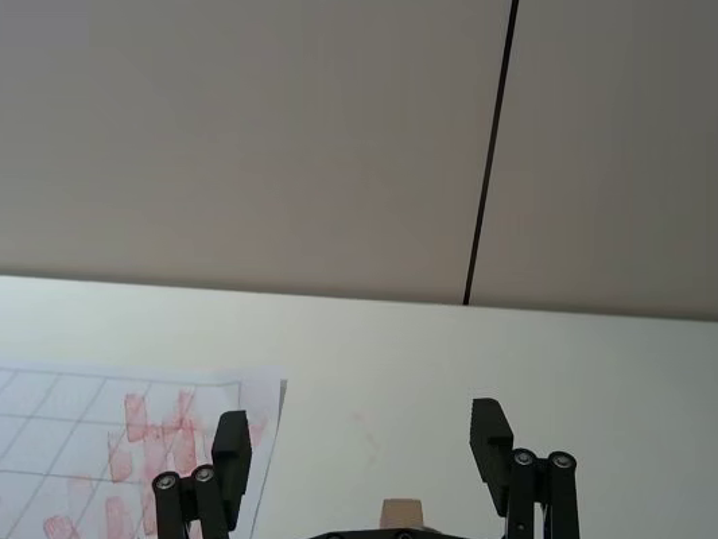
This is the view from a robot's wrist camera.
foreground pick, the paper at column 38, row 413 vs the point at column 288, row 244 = The paper at column 38, row 413.
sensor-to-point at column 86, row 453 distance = 313 millimetres.
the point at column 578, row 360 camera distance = 378 millimetres.
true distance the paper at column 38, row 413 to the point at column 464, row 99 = 339 millimetres.
